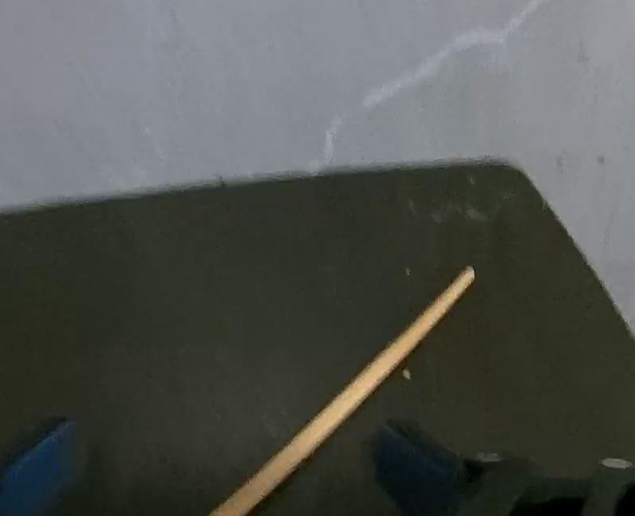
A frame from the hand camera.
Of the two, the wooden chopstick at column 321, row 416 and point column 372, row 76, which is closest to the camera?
wooden chopstick at column 321, row 416
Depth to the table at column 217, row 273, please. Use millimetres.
235
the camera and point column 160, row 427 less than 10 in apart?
yes
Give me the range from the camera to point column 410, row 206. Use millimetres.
270
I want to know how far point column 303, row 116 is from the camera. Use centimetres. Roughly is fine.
27
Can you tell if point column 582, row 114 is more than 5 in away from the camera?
yes
